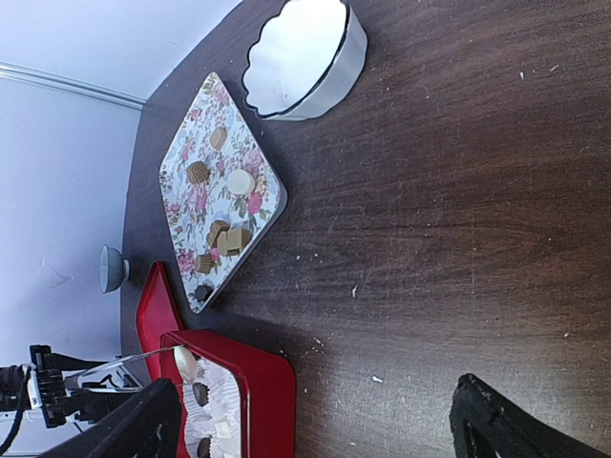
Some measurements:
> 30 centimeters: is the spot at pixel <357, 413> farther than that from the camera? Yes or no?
No
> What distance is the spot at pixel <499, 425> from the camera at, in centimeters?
The depth is 6.2 centimeters.
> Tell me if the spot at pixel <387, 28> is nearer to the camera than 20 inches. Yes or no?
Yes
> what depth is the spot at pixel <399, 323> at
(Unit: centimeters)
The depth is 21.1 centimeters.
